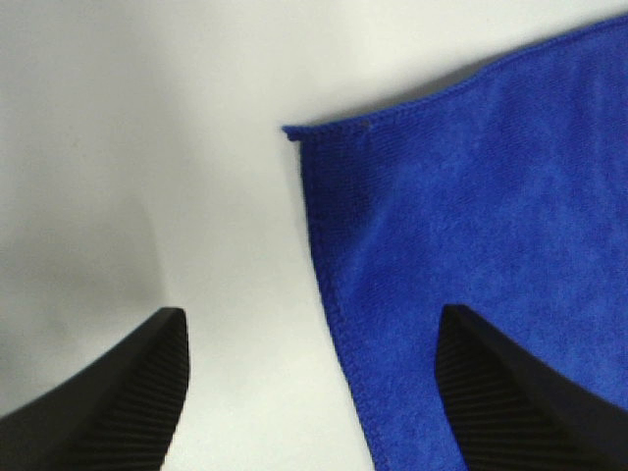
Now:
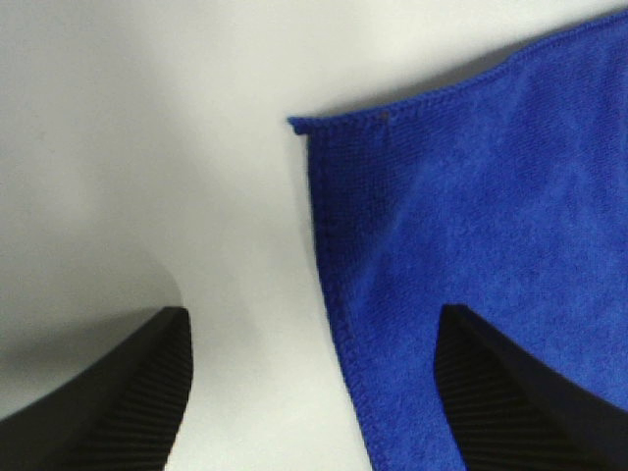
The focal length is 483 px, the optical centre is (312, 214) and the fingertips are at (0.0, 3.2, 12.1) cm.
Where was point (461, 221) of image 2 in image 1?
[442, 218]
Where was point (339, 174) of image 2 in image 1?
[327, 174]
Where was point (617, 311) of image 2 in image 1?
[601, 305]
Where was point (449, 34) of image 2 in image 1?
[424, 52]
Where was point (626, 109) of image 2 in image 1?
[598, 115]
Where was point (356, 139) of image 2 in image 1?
[341, 144]
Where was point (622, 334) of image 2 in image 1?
[607, 326]
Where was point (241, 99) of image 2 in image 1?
[242, 111]
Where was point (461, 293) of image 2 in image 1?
[445, 283]
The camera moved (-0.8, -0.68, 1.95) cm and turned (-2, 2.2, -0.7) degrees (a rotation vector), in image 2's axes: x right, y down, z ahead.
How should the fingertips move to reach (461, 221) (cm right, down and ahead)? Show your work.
In image 1: (442, 218)
Lens distortion: small
With the camera's turn undone = (442, 218) rotated by (2, -2.2, 0.7) degrees = (422, 203)
Shift in x = 422 - 461 = -39 px
Pixels from centre = 422 - 312 = 110 px
Depth = (focal length * move right - pixels from centre * move ahead) / shift = (483 * (-0.8) - 110 * 1.95) / (-39) = (-386.4 - 214.5) / (-39) = -600.9 / (-39) = 15.4 cm
Right of the camera = (x - centre x) * depth / focal length = (461 - 312) * 15.4 / 483 = 4.8 cm
Down from the camera = (y - centre y) * depth / focal length = (221 - 214) * 15.4 / 483 = 0.2 cm
Offset = (right, down, depth) - fingertips = (4.8, 0.2, 15.4) - (0.0, 3.2, 12.1) = (4.8, -3.0, 3.3) cm
If I closed now, would that point be between the fingertips? no
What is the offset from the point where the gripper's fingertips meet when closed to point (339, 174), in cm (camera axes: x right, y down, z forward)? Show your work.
In image 1: (327, 174)
Lens distortion: small
With the camera's turn undone = (327, 174) rotated by (2, -2.2, 0.7) degrees = (309, 157)
Shift in x = 309 - 339 = -30 px
Pixels from centre = 309 - 312 = -3 px
Depth = (focal length * move right - pixels from centre * move ahead) / shift = (483 * (-0.8) - (-3) * 1.95) / (-30) = (-386.4 - (-5.85)) / (-30) = -380.55 / (-30) = 12.7 cm
Right of the camera = (x - centre x) * depth / focal length = (339 - 312) * 12.7 / 483 = 0.7 cm
Down from the camera = (y - centre y) * depth / focal length = (174 - 214) * 12.7 / 483 = -1.1 cm
Offset = (right, down, depth) - fingertips = (0.7, -1.1, 12.7) - (0.0, 3.2, 12.1) = (0.7, -4.3, 0.6) cm
If I closed now, would that point be between the fingertips? no
